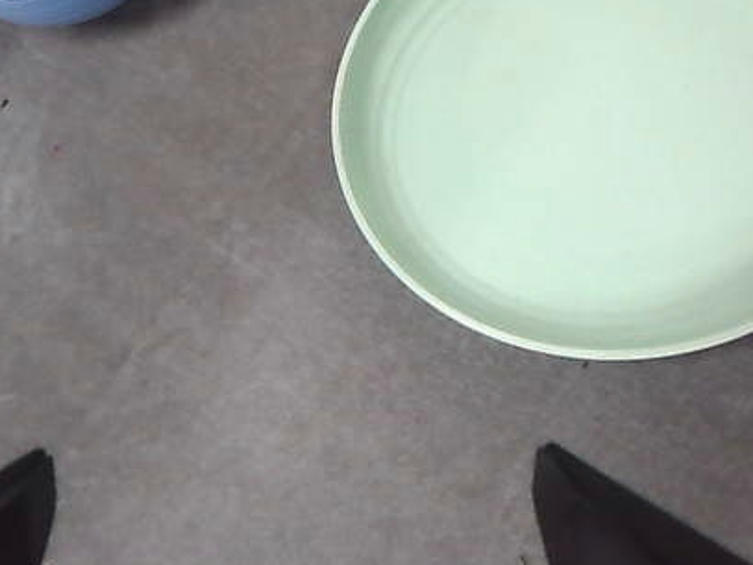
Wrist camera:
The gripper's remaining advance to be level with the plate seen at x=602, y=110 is 22.3 centimeters.
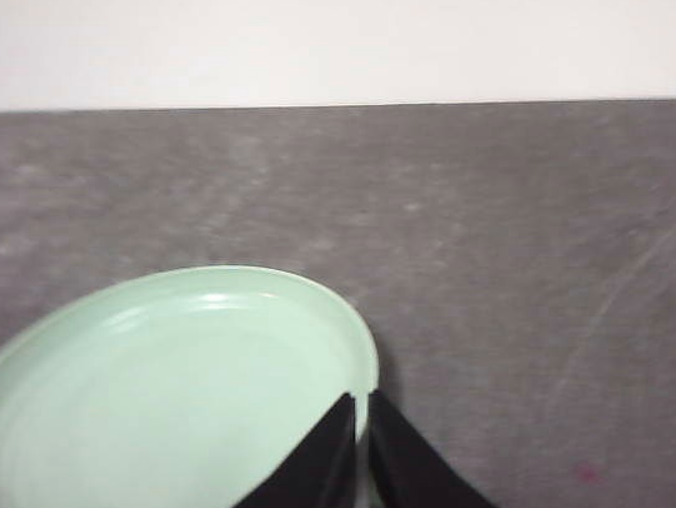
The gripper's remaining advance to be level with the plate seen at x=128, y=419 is 13.4 centimeters.
